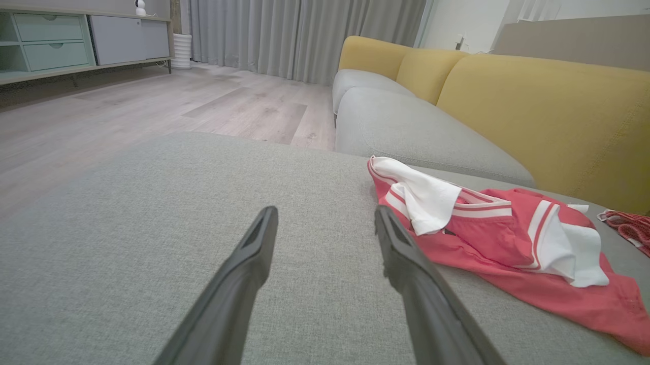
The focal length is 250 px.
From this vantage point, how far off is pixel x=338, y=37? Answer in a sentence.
Pixel x=338, y=37 is at a depth of 3.25 meters.
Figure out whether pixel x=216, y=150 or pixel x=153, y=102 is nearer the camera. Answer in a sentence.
Looking at pixel x=153, y=102 and pixel x=216, y=150, what sits nearer the lens is pixel x=216, y=150.
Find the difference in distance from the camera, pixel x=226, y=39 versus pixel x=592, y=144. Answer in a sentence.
Compared with pixel x=592, y=144, pixel x=226, y=39 is farther from the lens by 2.71 meters.
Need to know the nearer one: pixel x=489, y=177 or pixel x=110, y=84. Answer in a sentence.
Of pixel x=489, y=177 and pixel x=110, y=84, the camera is closer to pixel x=489, y=177.
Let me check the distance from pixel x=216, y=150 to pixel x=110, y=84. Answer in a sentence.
The actual distance between pixel x=216, y=150 and pixel x=110, y=84 is close to 2.23 meters.
